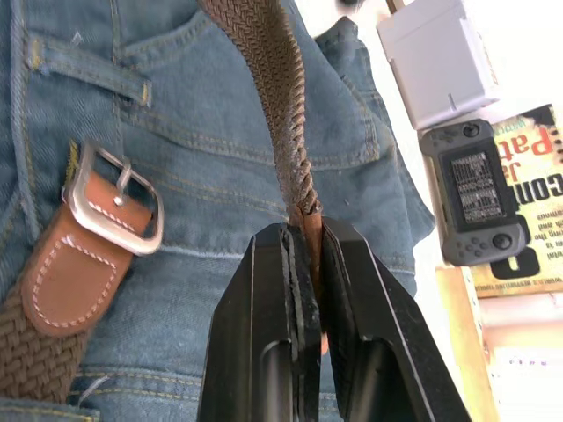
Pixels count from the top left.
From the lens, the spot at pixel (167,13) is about 21.5cm away.
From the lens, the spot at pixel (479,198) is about 49.0cm away.
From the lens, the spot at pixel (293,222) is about 8.8cm away.
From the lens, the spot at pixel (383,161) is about 29.6cm away.
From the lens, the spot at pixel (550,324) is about 40.8cm away.
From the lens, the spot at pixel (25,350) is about 11.3cm away.
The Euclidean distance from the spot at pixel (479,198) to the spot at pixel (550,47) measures 26.4cm.
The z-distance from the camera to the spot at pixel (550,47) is 52.2cm.
